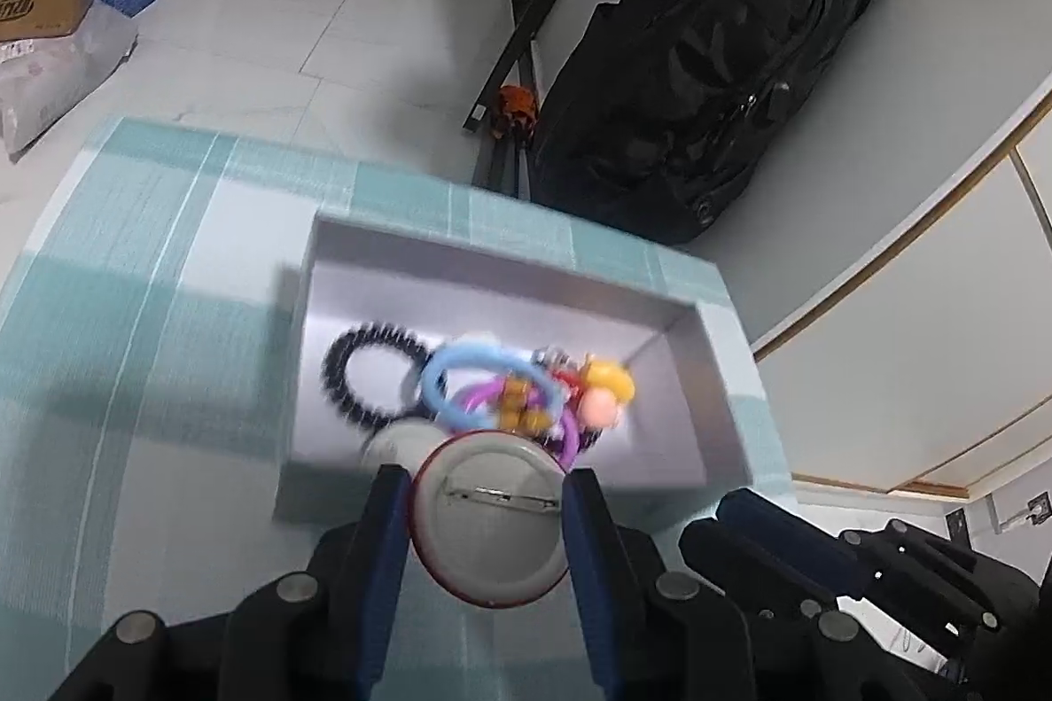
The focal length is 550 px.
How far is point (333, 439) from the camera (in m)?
0.206
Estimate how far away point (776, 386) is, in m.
0.534
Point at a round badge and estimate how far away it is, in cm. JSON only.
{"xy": [486, 502], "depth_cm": 12.2}
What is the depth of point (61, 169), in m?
0.651
